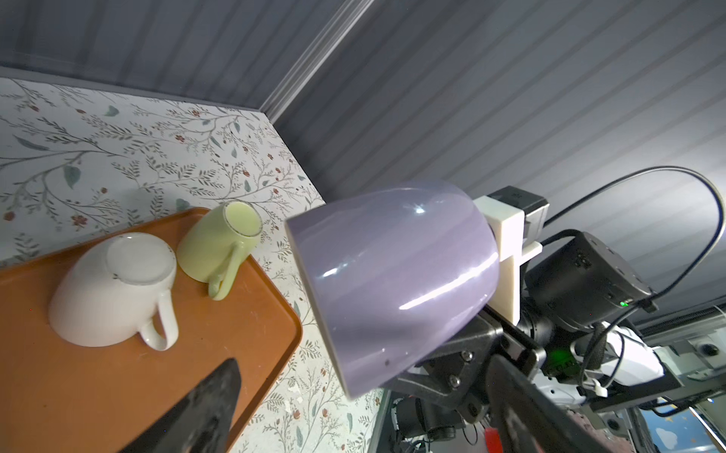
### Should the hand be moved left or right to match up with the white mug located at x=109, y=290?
left

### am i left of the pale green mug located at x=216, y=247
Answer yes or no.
no

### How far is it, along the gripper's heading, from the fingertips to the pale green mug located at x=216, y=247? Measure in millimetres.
218

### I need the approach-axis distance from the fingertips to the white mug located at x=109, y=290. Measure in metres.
0.103

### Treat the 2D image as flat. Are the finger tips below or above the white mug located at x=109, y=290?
below

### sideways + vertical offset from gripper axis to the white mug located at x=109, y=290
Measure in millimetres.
210 left, 52 down

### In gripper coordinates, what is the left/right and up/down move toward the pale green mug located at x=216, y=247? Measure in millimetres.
189 left, 83 down

